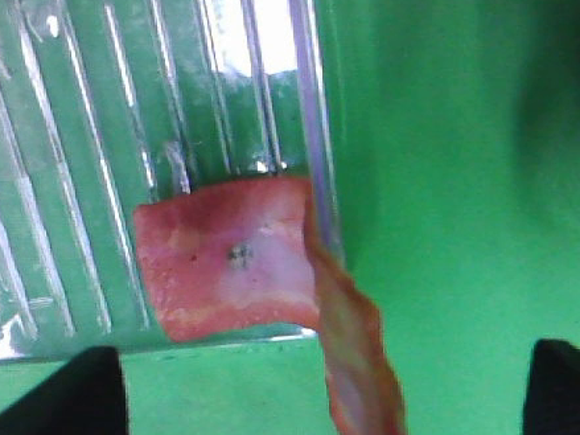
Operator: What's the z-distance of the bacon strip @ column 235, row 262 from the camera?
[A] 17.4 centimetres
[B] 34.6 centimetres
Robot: [A]
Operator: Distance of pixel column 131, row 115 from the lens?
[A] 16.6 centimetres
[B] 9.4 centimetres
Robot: [A]
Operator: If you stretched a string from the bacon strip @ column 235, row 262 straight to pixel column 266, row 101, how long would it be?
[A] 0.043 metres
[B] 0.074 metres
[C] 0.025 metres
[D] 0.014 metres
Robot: [A]
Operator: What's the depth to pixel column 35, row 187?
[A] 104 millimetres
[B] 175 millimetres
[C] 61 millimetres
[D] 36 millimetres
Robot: [B]
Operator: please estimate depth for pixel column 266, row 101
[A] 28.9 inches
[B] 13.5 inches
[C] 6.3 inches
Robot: [C]
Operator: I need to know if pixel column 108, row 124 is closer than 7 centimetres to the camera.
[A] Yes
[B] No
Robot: [B]
